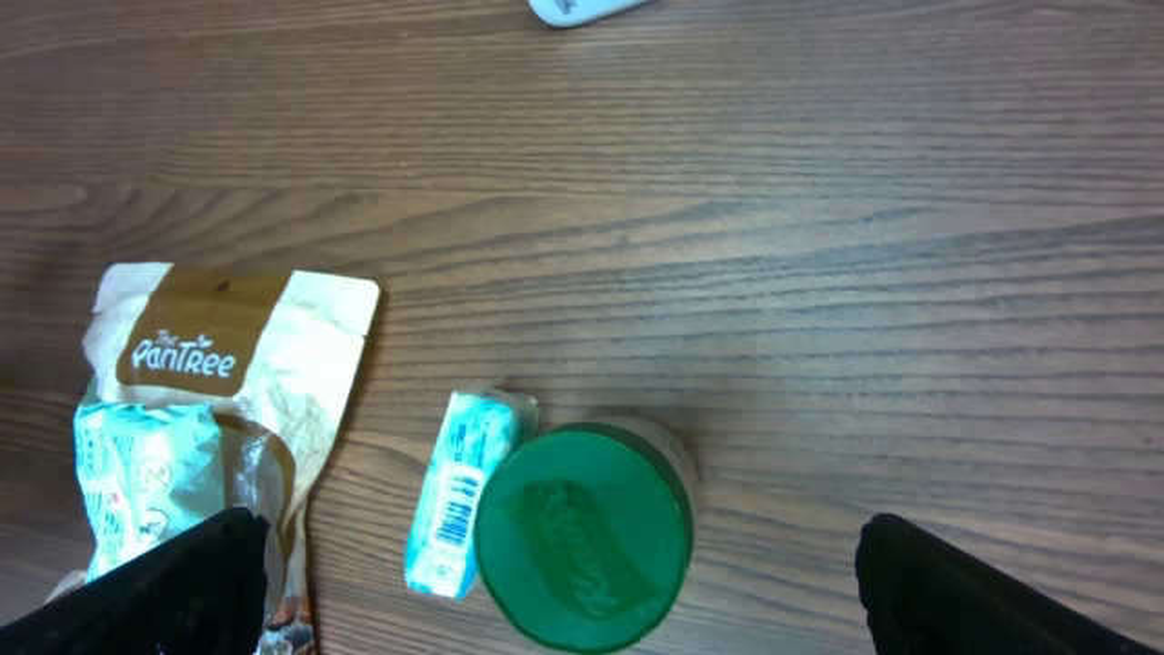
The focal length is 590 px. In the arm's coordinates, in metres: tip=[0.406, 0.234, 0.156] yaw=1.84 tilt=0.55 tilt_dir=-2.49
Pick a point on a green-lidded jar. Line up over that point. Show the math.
Green-lidded jar: at (582, 535)
Spot straight below the gripper: (636, 467)
Error right in the image ~ -0.016 m
Error up in the image ~ -0.020 m
Image right, in the arm's axes = (cos(yaw), sin(yaw)) = (cos(1.84), sin(1.84)) = (-0.266, 0.964)
Image up, in the arm's axes = (-sin(yaw), cos(yaw)) = (-0.964, -0.266)
Move = error right * image right + error up * image up = -0.016 * (-0.266, 0.964) + (-0.020) * (-0.964, -0.266) = (0.024, -0.010) m
Target = tip + move = (0.406, 0.234) + (0.024, -0.010) = (0.430, 0.224) m
Length of the move = sqrt(0.024**2 + (-0.010)**2) = 0.026 m
Already lined up (within 0.02 m)? 0.026 >= 0.02, so no
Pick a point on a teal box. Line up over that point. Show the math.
Teal box: at (462, 492)
Spot straight below the gripper: (636, 467)
Error right in the image ~ -0.069 m
Error up in the image ~ -0.018 m
Image right, in the arm's axes = (cos(yaw), sin(yaw)) = (cos(1.84), sin(1.84)) = (-0.266, 0.964)
Image up, in the arm's axes = (-sin(yaw), cos(yaw)) = (-0.964, -0.266)
Move = error right * image right + error up * image up = -0.069 * (-0.266, 0.964) + (-0.018) * (-0.964, -0.266) = (0.036, -0.062) m
Target = tip + move = (0.406, 0.234) + (0.036, -0.062) = (0.442, 0.172) m
Length of the move = sqrt(0.036**2 + (-0.062)**2) = 0.072 m
Already lined up (within 0.02 m)? 0.072 >= 0.02, so no
